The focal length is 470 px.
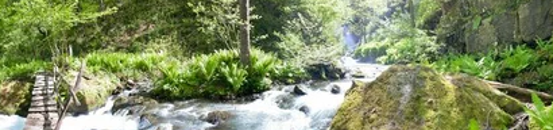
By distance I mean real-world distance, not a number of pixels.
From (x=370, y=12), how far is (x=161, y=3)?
37.3 metres

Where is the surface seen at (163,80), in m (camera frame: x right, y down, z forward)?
(-2.94, 0.41, 12.14)

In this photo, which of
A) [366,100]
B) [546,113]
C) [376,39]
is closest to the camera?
[546,113]

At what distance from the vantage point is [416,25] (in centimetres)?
1925

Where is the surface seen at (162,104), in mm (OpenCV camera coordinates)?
(-2672, 933, 10906)

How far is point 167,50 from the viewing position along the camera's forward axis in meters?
17.2

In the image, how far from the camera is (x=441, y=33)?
1380 centimetres

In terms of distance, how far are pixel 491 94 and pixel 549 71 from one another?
80.6 inches

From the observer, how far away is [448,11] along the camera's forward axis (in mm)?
14210

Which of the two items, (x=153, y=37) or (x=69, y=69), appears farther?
(x=153, y=37)

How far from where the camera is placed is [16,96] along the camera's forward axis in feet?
39.7

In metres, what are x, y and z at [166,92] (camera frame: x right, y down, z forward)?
(-2.79, 0.70, 11.81)

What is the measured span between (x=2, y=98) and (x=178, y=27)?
25.3ft

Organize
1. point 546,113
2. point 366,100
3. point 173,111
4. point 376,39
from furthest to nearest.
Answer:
point 376,39 > point 173,111 > point 366,100 > point 546,113

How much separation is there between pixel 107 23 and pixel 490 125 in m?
18.7

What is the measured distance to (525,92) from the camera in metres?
5.87

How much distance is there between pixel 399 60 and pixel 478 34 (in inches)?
177

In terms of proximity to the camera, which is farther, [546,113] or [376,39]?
[376,39]

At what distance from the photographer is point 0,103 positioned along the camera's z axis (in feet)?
39.9

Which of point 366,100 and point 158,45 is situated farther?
point 158,45

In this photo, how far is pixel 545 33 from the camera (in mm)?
9672

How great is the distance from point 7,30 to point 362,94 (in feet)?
59.3

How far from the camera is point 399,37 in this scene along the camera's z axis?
1674cm
